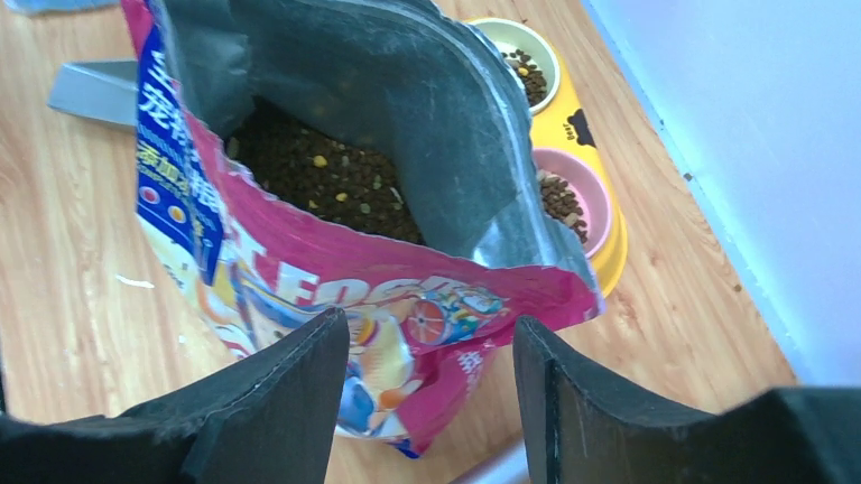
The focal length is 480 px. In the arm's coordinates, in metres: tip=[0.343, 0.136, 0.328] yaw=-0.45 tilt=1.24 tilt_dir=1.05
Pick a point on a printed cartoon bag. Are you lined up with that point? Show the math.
Printed cartoon bag: at (283, 273)
Going straight down, the gripper lands at: (399, 371)
Offset right in the picture ≈ -0.053 m
Offset up in the picture ≈ 0.029 m
Picture right, in the arm's axes = (cos(yaw), sin(yaw)) = (cos(-0.45), sin(-0.45)) = (0.900, -0.435)
Picture up, in the arm's axes = (-sin(yaw), cos(yaw)) = (0.435, 0.900)
Move = offset right × picture right + offset up × picture up = -0.053 × (0.900, -0.435) + 0.029 × (0.435, 0.900) = (-0.035, 0.049) m
New position = tip + move = (0.343, 0.136) + (-0.035, 0.049) = (0.308, 0.185) m
Distance to move = √((-0.035)² + 0.049²) = 0.060 m
Lined up (within 0.02 m)? 0.060 ≥ 0.02, so no
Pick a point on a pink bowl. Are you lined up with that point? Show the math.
Pink bowl: at (556, 161)
Going straight down, the gripper lands at: (399, 371)
Offset right in the picture ≈ 0.168 m
Offset up in the picture ≈ 0.240 m
Picture right, in the arm's axes = (cos(yaw), sin(yaw)) = (cos(-0.45), sin(-0.45)) = (0.900, -0.435)
Picture up, in the arm's axes = (-sin(yaw), cos(yaw)) = (0.435, 0.900)
Move = offset right × picture right + offset up × picture up = 0.168 × (0.900, -0.435) + 0.240 × (0.435, 0.900) = (0.256, 0.143) m
New position = tip + move = (0.343, 0.136) + (0.256, 0.143) = (0.599, 0.279) m
Distance to move = √(0.256² + 0.143²) = 0.293 m
Lined up (within 0.02 m)? 0.293 ≥ 0.02, so no
